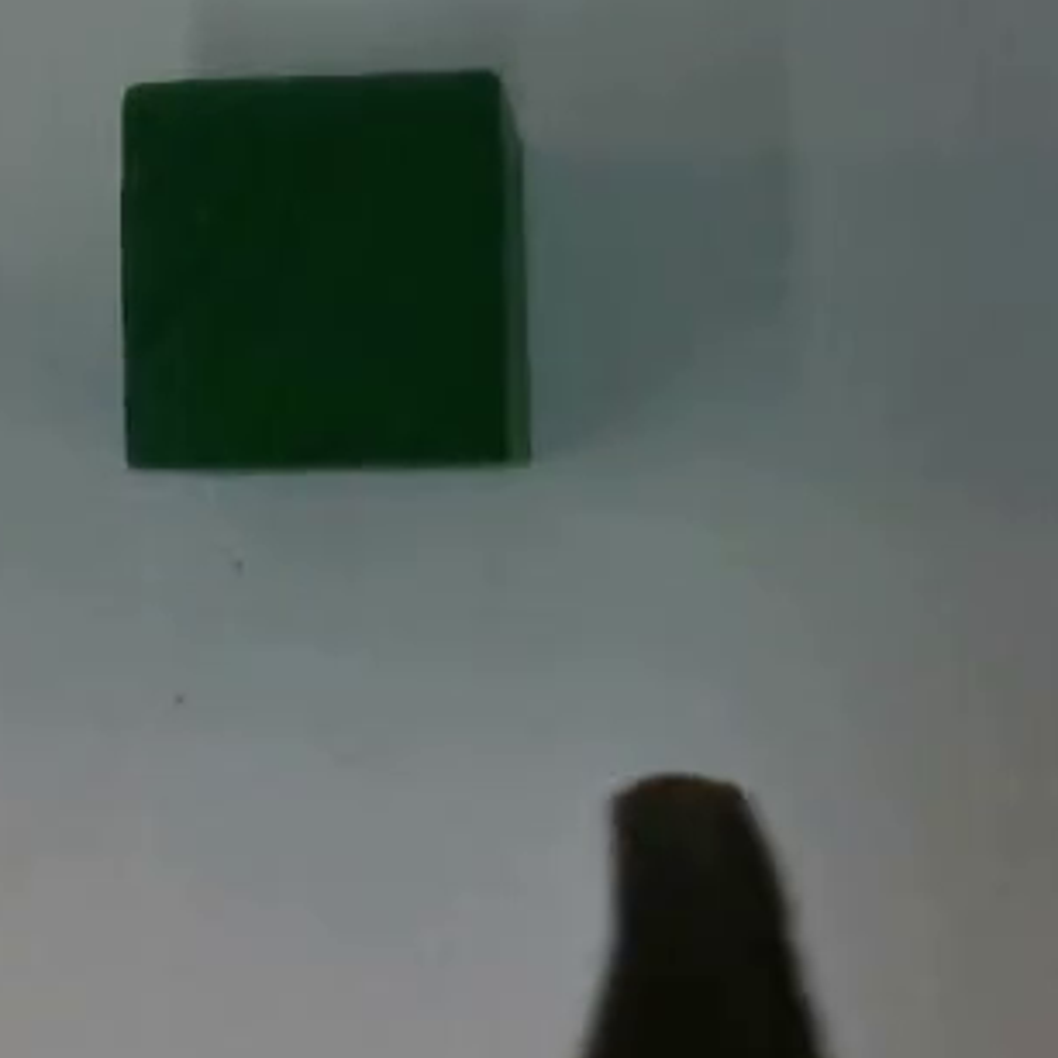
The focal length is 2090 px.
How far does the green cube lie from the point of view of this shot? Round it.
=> about 26 centimeters
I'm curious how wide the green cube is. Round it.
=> about 5 centimeters
